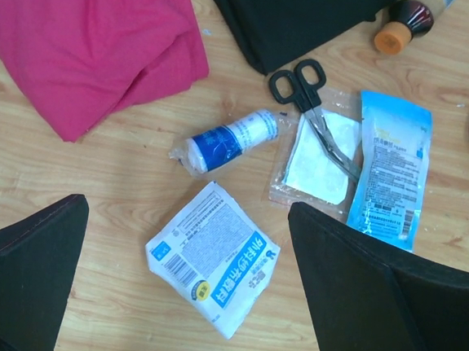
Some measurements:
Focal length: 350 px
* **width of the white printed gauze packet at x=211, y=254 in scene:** 0.104 m
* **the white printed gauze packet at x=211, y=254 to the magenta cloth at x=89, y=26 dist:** 0.232 m
